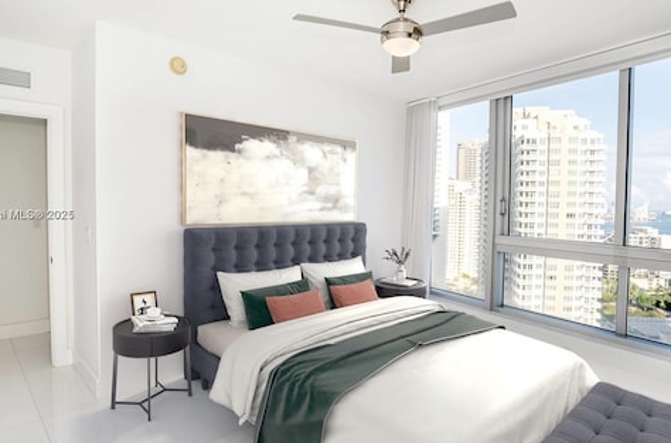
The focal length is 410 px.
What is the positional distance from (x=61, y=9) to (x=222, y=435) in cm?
285

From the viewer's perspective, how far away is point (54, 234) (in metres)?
3.50

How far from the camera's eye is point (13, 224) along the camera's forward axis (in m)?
4.20

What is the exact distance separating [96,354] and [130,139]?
1.57 m

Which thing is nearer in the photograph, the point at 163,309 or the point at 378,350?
the point at 378,350

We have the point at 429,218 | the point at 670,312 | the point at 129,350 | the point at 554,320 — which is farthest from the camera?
the point at 429,218

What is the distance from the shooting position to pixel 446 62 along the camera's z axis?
352 centimetres

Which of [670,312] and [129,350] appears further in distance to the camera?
[670,312]

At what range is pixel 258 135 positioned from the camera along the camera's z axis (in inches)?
143

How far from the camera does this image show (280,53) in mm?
3381

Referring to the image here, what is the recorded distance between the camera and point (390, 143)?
478 cm

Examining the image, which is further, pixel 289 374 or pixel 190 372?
pixel 190 372

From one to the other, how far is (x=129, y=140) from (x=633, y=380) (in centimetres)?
420

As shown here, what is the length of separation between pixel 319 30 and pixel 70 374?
3.33 metres

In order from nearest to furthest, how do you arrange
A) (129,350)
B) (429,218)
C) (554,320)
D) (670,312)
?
(129,350) → (670,312) → (554,320) → (429,218)

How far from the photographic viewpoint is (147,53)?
3.05 m

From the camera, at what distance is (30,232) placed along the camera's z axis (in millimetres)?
4291

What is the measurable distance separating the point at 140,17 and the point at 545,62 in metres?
3.17

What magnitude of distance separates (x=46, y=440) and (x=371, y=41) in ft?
11.0

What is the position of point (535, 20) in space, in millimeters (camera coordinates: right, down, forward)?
(1331, -1335, 2701)

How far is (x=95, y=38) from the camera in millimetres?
2836

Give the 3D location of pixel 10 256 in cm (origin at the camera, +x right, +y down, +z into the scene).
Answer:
(-320, 35, 418)

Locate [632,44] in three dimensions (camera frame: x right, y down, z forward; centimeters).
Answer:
(222, -132, 303)
